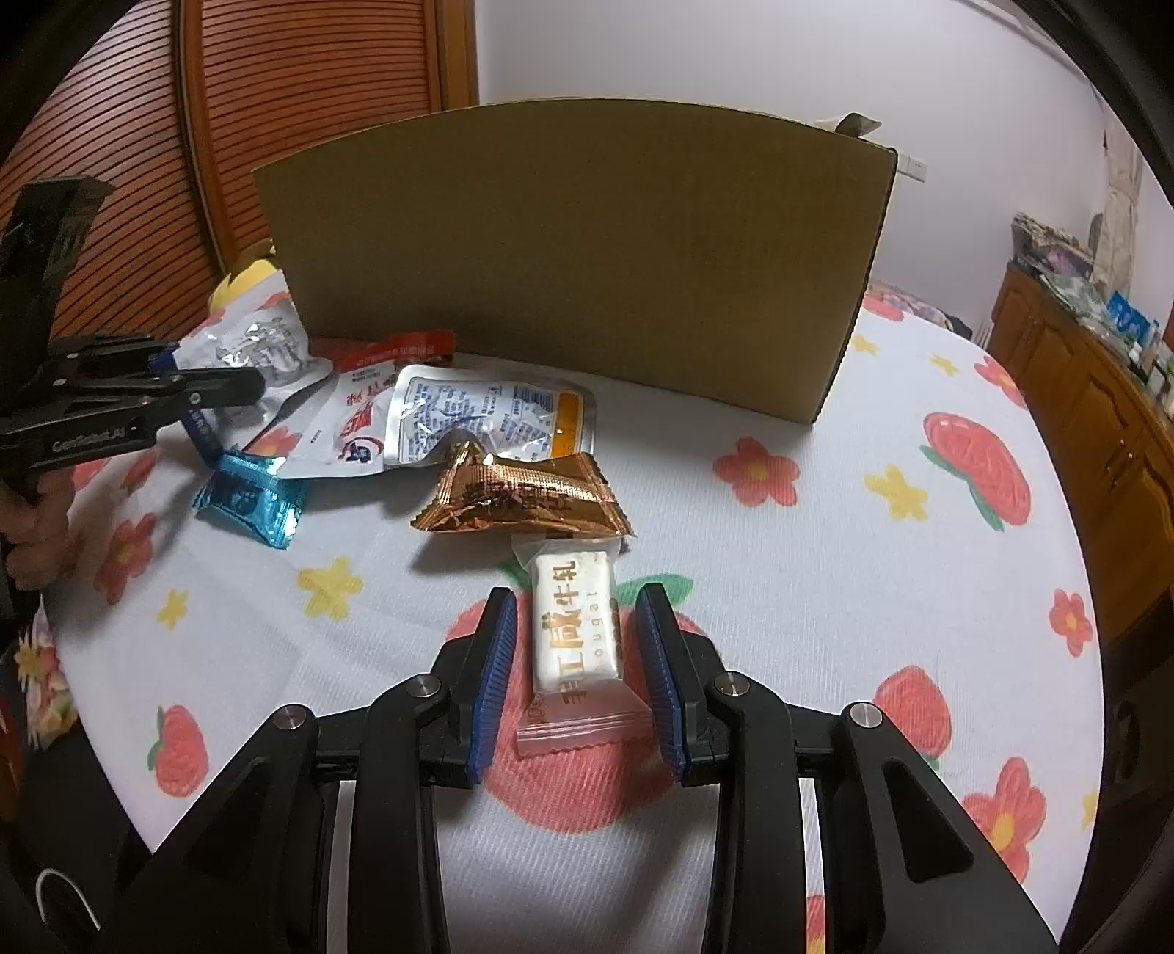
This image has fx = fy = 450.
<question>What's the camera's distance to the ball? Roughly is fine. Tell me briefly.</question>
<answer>I'd need a view that shows the ball, and this one doesn't.</answer>
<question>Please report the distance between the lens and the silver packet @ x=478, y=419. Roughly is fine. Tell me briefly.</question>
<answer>The camera is 6 in from the silver packet @ x=478, y=419.</answer>
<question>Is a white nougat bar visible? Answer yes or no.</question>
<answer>yes</answer>
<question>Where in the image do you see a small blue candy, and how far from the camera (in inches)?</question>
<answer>x=250, y=500, 6 in</answer>
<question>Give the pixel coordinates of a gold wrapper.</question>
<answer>x=525, y=500</answer>
